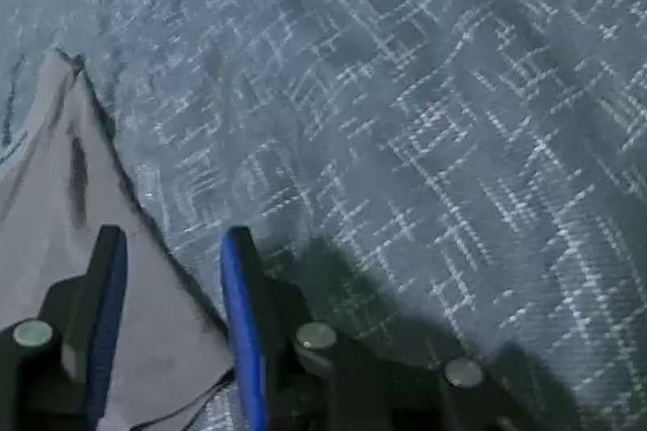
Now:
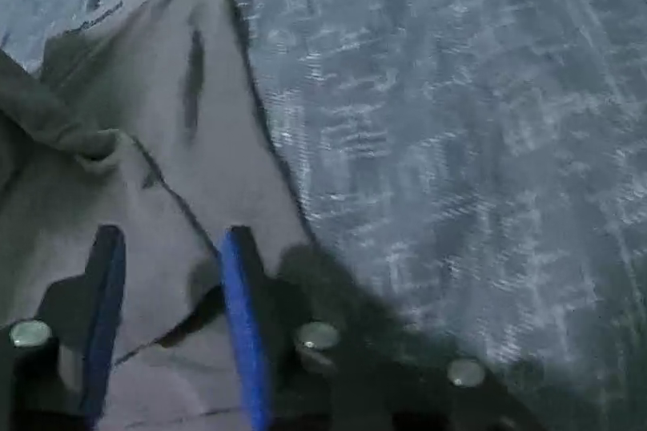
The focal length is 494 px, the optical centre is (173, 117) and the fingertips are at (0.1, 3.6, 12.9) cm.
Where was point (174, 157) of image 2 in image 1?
[73, 244]
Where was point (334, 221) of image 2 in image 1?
[191, 247]
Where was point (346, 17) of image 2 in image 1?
[177, 86]
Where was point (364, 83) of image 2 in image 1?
[199, 132]
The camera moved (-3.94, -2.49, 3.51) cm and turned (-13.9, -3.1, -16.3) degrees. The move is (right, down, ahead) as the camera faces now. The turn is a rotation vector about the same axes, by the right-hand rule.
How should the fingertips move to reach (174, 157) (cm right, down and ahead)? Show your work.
In image 1: (73, 244)
Lens distortion: too large to triangulate
Estimated depth ≈ 18.9 cm
Right of the camera = (x - centre x) × depth / focal length = (174 - 173) × 18.9 / 494 = 0.0 cm
Down from the camera = (y - centre y) × depth / focal length = (157 - 117) × 18.9 / 494 = 1.5 cm
Offset = (right, down, depth) - fingertips = (0.0, 1.5, 18.9) - (0.1, 3.6, 12.9) = (-0.1, -2.1, 6.0) cm
Is that point where the fingertips would close? no
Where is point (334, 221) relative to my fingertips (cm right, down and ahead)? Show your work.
In image 1: (191, 247)
Lens distortion: small
With the camera's turn undone = (191, 247) rotated by (13.9, 3.1, 16.3) degrees = (197, 129)
Shift in x = 197 - 334 = -137 px
Pixels from centre = 197 - 173 = 24 px
Depth = (focal length × move right - pixels from centre × move ahead) / shift = (494 × (-3.94) - 24 × 3.51) / (-137) = (-1946.36 - 84.24) / (-137) = -2030.6 / (-137) = 14.8 cm
Right of the camera ≈ 5.1 cm
Down from the camera ≈ 3.3 cm
Offset = (right, down, depth) - fingertips = (5.1, 3.3, 14.8) - (0.1, 3.6, 12.9) = (5.0, -0.3, 1.9) cm
Is that point where the fingertips would close? no
